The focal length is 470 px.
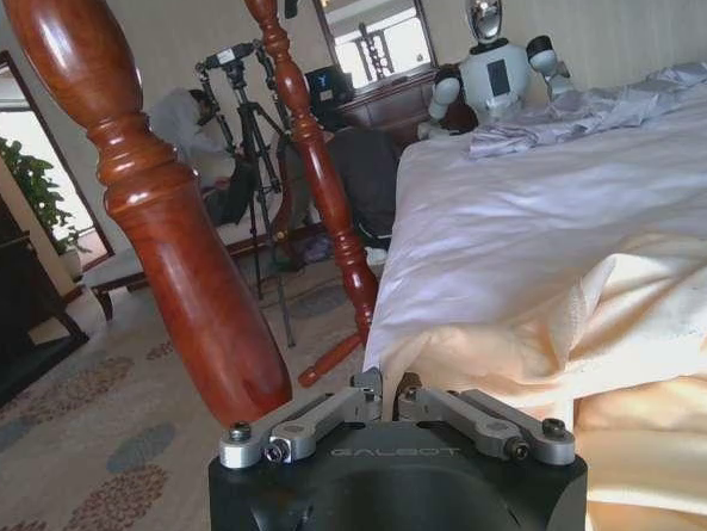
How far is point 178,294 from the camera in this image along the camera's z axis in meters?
0.450

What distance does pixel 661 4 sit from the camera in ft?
10.156

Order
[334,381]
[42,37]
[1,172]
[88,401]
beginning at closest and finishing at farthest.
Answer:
1. [42,37]
2. [334,381]
3. [88,401]
4. [1,172]

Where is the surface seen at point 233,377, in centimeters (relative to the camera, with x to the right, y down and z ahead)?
(-12.1, 11.3, 47.3)

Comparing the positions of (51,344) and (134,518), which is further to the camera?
(51,344)

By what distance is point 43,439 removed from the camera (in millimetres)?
1966

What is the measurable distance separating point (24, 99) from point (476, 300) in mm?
4813

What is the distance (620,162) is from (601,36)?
3177 mm

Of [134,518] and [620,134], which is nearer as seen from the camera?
[620,134]

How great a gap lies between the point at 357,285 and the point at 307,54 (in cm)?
254.5

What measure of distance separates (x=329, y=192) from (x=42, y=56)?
987 millimetres

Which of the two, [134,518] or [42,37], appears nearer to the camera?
[42,37]

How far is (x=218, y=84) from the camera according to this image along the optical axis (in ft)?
11.666

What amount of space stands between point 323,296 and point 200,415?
3.094ft

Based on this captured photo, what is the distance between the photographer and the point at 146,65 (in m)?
3.577

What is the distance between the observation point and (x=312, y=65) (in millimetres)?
3414

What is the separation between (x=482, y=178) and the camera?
0.938 meters

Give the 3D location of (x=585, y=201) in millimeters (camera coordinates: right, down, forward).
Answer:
(316, -87, 634)

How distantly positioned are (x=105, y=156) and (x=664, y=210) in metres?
0.584

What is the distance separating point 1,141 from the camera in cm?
474.4

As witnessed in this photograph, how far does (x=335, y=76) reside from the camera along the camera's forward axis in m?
3.065

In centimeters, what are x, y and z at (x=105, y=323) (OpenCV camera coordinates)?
(-182.2, 43.0, 343.9)

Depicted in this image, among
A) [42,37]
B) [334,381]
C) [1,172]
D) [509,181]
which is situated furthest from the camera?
[1,172]
